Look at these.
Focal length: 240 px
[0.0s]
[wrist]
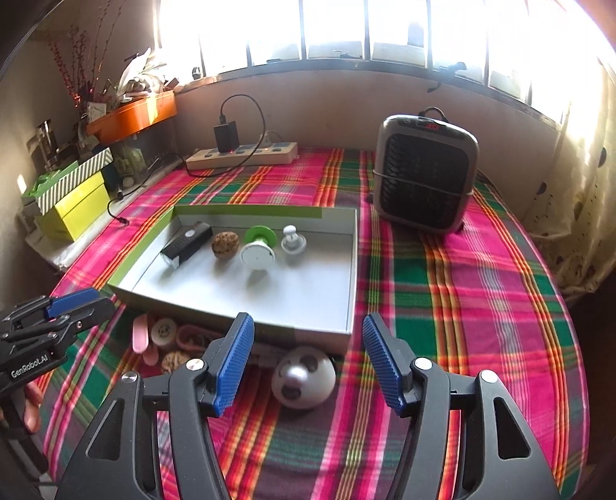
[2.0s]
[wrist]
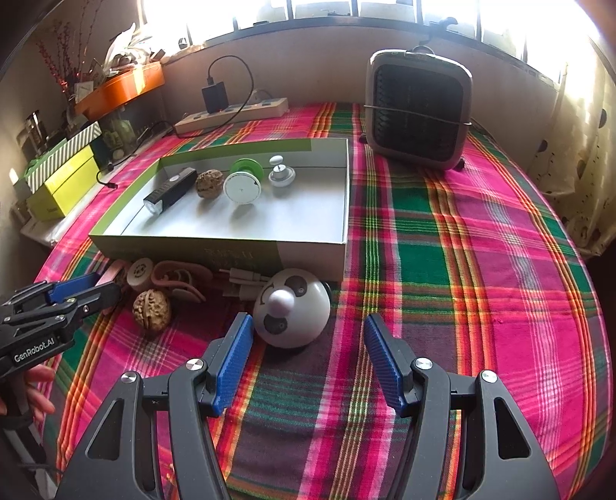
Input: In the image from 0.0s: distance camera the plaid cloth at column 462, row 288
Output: approximately 19.9 cm
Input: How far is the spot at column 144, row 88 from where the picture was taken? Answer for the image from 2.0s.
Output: approximately 36.0 cm
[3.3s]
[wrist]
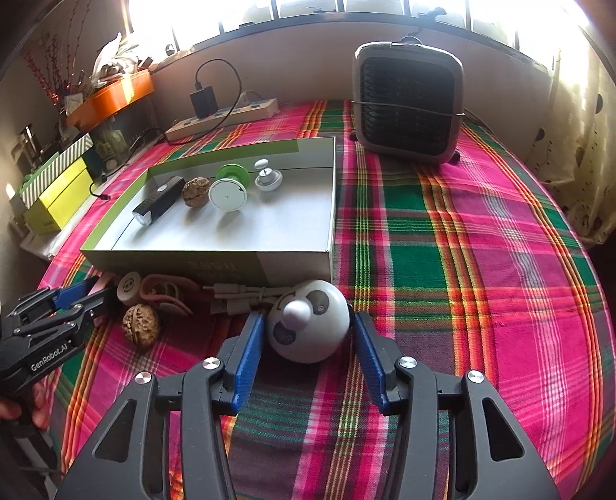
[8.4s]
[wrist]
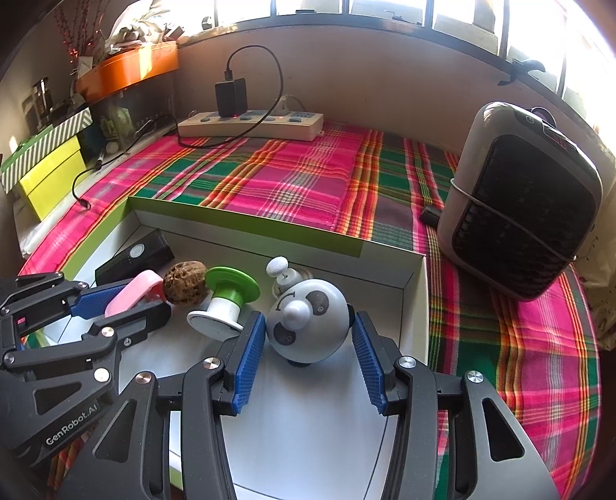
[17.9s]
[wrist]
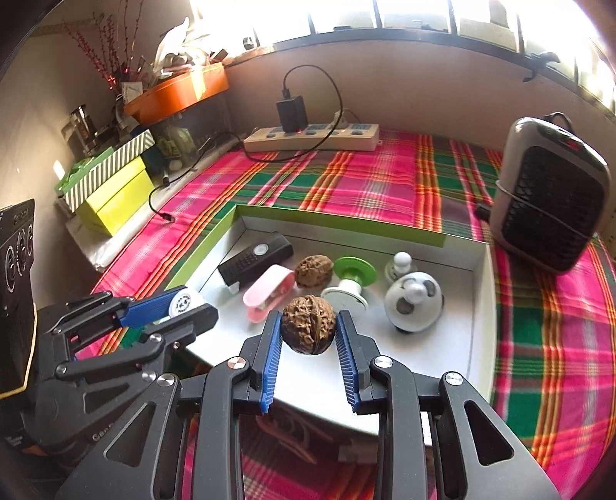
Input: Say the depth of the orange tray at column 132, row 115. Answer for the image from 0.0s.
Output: approximately 35.4 cm
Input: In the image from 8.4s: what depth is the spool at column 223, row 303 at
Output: approximately 11.1 cm
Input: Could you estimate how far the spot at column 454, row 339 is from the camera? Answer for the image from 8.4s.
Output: approximately 12.4 cm
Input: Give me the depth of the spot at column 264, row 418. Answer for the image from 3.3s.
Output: approximately 9.7 cm
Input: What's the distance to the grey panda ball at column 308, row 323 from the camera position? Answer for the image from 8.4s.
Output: approximately 10.7 cm
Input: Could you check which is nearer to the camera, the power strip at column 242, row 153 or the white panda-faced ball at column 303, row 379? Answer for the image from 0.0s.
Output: the white panda-faced ball
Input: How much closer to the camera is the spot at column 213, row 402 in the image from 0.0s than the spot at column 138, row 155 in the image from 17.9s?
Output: 28.5 cm
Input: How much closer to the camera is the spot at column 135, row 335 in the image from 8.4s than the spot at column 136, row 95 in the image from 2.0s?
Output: 25.3 cm
